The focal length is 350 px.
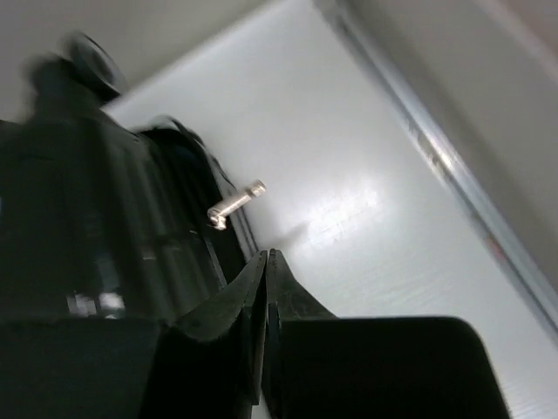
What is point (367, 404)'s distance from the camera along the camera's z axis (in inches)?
1.11

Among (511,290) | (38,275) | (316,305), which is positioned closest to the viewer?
(316,305)

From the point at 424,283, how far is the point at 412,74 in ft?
0.737

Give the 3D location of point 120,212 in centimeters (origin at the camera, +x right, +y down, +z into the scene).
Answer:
(-9.8, -0.1, 21.3)

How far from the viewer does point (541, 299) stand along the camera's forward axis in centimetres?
32.0

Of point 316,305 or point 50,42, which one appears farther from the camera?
point 50,42

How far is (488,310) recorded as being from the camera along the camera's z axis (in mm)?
328

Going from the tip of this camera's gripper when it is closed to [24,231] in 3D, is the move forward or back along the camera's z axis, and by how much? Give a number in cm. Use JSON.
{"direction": "forward", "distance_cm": 4.6}

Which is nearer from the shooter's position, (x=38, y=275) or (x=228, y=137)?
(x=38, y=275)

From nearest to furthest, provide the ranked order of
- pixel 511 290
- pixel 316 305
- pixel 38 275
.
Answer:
pixel 316 305, pixel 38 275, pixel 511 290

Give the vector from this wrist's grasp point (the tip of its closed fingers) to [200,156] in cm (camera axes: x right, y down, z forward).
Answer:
(-7.1, -7.6, 18.9)

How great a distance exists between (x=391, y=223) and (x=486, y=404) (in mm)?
354

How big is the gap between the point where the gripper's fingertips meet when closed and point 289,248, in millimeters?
234

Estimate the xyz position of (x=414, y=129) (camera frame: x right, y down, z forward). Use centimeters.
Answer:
(15.4, -9.7, 38.7)

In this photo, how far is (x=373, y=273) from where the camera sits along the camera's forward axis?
1.172 feet

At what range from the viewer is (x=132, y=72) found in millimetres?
481

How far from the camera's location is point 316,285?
36.6 cm

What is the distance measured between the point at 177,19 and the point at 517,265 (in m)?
0.487

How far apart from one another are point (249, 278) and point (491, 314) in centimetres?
31.5

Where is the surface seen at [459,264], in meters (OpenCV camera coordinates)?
(0.182, 0.051, 0.344)

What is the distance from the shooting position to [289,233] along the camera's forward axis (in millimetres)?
387

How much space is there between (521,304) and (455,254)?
73 mm

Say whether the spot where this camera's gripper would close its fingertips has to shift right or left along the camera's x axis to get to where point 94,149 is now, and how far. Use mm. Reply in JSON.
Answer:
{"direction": "left", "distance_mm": 115}

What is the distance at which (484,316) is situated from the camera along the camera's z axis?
0.328m

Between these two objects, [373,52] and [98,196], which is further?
[373,52]

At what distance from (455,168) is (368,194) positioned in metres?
0.096

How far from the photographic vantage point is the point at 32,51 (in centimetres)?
40.1
